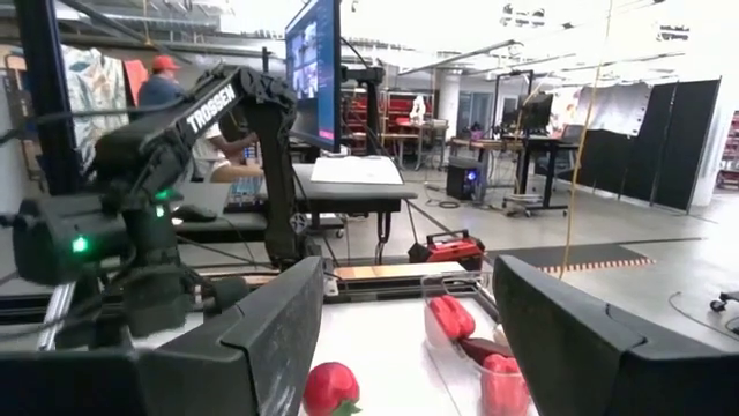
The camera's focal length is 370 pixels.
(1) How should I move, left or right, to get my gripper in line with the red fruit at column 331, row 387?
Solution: Should be left.
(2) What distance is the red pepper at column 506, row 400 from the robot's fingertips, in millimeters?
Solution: Something like 401 mm.
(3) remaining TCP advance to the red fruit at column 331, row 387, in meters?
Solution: Around 0.243 m to go.
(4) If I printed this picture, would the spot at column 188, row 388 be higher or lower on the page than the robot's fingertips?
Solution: The spot at column 188, row 388 is lower in the picture.
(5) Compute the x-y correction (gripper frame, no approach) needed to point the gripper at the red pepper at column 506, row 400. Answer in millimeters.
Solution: The gripper should go 142 mm to the right and 298 mm down.
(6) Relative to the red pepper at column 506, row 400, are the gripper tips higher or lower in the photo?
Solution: The gripper tips are higher in the photo.
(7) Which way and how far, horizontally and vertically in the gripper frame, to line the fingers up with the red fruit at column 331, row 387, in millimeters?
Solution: The sideways and vertical offset from the gripper's axis to the red fruit at column 331, row 387 is 61 mm to the left and 294 mm down.
